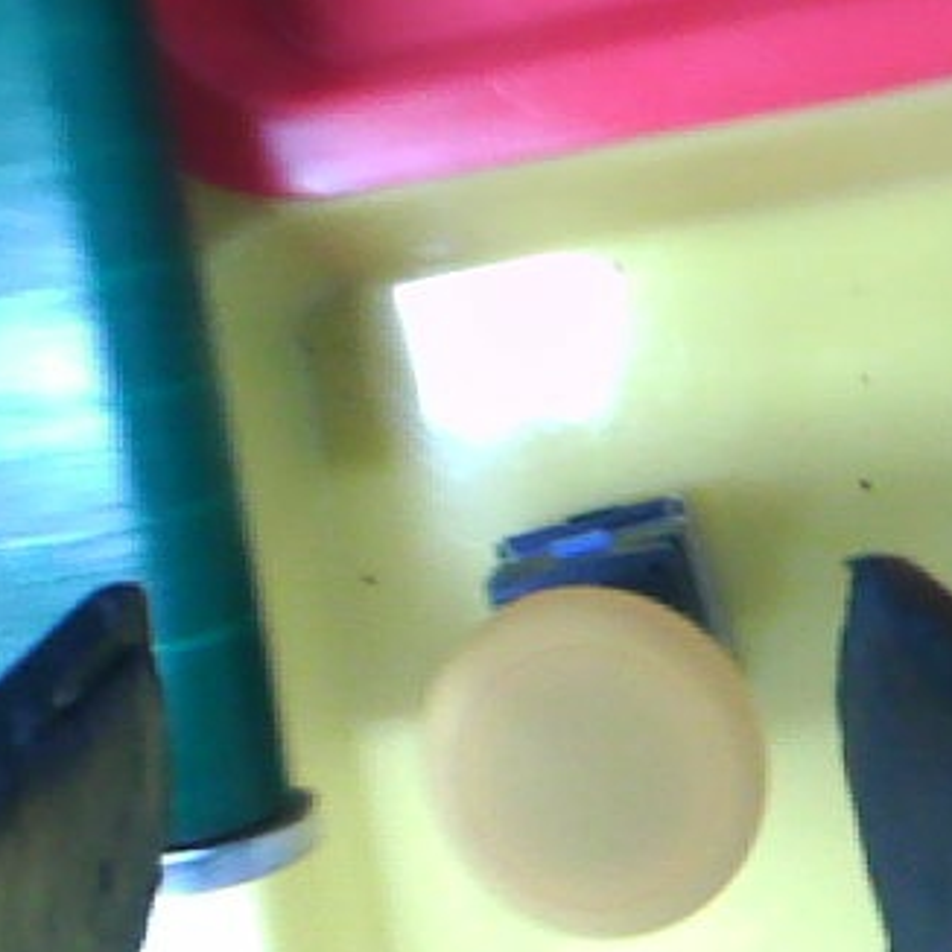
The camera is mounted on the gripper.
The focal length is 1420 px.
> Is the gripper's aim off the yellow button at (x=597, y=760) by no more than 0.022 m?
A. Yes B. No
B. No
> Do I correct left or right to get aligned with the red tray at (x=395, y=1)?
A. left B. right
A. left
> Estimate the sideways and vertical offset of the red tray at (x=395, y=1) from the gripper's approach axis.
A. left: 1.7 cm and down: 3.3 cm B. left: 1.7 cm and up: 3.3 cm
B. left: 1.7 cm and up: 3.3 cm
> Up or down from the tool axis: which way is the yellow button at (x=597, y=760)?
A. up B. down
B. down
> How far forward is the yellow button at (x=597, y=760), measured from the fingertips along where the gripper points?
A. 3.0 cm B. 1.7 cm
A. 3.0 cm
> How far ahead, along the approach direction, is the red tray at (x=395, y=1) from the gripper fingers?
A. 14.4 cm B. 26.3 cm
A. 14.4 cm
